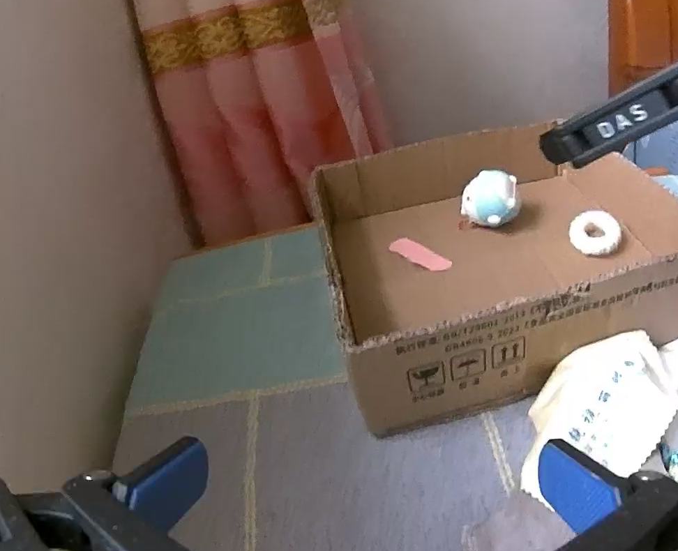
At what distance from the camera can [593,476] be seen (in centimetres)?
9.9

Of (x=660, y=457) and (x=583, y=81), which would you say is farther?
(x=583, y=81)

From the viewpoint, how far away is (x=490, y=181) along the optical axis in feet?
1.354

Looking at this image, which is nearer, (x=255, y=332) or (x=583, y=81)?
(x=255, y=332)

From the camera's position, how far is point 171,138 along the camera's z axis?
2.353 ft

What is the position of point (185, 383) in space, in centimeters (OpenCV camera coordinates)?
(-11.8, 8.1, 37.9)

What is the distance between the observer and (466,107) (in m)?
1.166

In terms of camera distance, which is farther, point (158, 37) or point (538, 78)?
point (538, 78)

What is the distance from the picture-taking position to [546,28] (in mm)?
1067

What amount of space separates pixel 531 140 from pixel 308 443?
0.359m

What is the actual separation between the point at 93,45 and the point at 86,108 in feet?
0.314

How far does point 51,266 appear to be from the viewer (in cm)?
34.9

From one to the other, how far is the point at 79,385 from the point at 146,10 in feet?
1.740

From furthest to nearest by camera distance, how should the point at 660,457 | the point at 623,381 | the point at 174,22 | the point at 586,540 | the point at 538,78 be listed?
the point at 538,78, the point at 174,22, the point at 623,381, the point at 660,457, the point at 586,540

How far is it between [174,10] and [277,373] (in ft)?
1.779

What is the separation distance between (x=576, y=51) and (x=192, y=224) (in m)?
0.984

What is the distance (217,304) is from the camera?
0.453 m

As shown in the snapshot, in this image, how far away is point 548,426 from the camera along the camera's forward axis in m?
0.246

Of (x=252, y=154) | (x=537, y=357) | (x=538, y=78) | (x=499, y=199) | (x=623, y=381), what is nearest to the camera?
(x=623, y=381)

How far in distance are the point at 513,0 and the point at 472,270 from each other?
0.943 m

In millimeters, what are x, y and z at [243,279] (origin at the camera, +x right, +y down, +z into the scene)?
(-89, 3, 475)

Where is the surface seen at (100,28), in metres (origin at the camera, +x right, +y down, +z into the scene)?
(-0.282, -0.295, 0.517)

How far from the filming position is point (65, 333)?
0.346 metres
